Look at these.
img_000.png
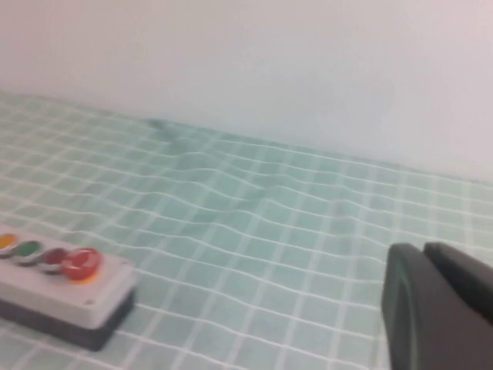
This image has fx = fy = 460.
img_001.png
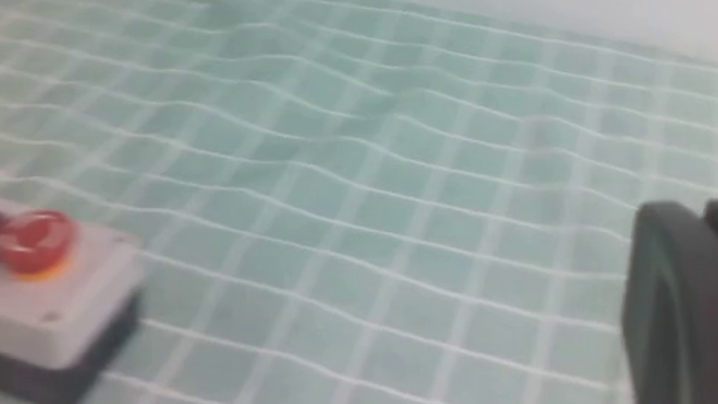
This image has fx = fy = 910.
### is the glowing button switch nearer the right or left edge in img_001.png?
left

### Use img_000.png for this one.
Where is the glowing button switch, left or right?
left

